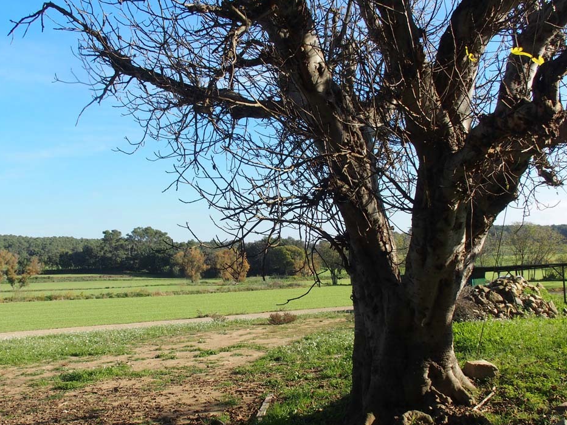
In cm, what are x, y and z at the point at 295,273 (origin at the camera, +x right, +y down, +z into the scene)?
(12, 65, 505)

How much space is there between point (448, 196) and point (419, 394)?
239 centimetres

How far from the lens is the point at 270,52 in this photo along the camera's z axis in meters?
5.60

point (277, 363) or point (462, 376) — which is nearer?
point (462, 376)

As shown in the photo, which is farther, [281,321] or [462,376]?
[281,321]

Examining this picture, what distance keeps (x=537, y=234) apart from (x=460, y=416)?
49898 mm

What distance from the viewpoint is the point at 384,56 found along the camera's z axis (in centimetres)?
497

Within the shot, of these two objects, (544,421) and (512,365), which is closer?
(544,421)

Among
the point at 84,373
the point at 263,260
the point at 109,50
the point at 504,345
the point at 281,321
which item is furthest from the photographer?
the point at 281,321

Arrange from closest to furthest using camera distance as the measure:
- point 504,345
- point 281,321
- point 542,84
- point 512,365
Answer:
point 542,84, point 512,365, point 504,345, point 281,321

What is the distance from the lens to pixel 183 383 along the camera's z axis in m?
9.68

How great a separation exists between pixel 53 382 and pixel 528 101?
10636 millimetres

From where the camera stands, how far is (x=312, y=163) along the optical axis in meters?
4.69

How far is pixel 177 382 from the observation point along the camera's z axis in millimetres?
9771

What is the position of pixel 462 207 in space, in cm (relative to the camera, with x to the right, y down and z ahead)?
(179, -5, 488)

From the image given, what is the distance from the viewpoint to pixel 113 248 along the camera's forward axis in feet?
242

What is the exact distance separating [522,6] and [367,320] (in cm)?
396

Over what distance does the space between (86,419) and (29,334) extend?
21.0 meters

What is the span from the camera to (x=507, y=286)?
1790 centimetres

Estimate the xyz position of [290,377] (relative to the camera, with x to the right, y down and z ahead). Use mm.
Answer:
(125, 3217, 9221)

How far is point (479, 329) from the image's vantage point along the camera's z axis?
35.1ft

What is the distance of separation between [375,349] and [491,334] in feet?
17.5

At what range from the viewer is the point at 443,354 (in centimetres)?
570
